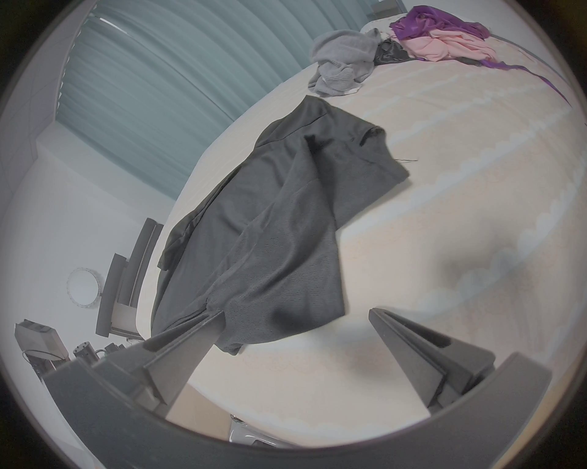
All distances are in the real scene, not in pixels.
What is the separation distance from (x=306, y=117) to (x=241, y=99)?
1.407 m

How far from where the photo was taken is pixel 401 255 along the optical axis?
9.6cm

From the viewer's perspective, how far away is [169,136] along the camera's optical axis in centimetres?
126.9

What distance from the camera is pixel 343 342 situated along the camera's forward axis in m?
0.094

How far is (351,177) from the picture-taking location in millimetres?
149

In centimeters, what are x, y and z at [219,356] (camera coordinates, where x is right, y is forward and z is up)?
(-8.7, 14.8, -14.4)

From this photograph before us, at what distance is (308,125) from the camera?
242 millimetres

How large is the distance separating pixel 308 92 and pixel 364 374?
570mm

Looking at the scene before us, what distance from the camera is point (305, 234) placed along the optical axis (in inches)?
5.35

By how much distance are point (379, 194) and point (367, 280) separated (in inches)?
2.91

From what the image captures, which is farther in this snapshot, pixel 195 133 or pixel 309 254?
pixel 195 133

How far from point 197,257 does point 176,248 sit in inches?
5.01

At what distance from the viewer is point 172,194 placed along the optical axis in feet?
6.569

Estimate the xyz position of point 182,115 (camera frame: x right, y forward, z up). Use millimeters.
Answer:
(-1091, 1119, 1172)

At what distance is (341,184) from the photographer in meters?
0.153

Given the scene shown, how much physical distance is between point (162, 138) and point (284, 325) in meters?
2.163

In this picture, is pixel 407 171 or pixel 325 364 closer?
pixel 325 364

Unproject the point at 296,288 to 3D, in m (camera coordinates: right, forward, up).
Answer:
(0.003, 0.126, -0.044)

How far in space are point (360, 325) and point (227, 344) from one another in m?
0.129

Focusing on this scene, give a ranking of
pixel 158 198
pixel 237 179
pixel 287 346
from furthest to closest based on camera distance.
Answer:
1. pixel 158 198
2. pixel 237 179
3. pixel 287 346

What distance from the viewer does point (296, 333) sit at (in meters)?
0.113

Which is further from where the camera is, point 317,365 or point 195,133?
point 195,133

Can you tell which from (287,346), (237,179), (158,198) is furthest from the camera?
(158,198)
